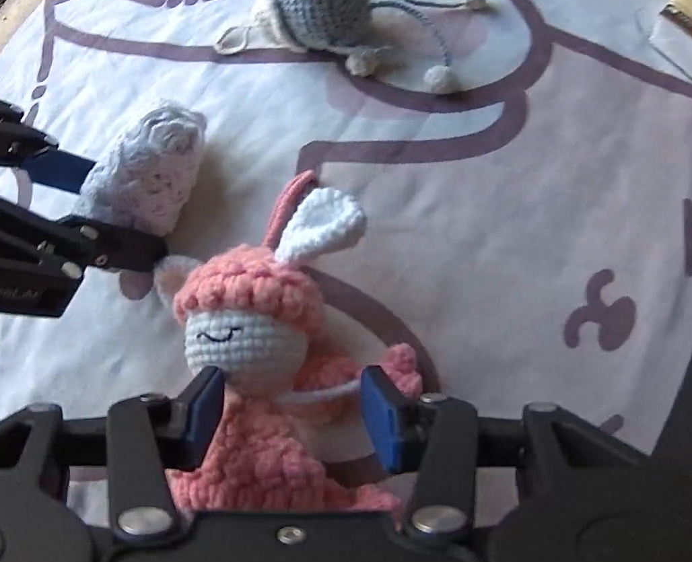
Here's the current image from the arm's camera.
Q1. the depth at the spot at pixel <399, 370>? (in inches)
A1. 7.0 in

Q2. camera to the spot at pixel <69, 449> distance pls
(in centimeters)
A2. 8.2 cm

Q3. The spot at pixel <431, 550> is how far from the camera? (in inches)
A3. 2.1 in

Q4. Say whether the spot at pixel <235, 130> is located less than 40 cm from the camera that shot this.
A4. yes

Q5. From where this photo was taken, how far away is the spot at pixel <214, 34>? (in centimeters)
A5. 25.7 cm

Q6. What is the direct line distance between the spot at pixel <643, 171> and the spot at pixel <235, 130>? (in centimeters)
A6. 19.7 cm

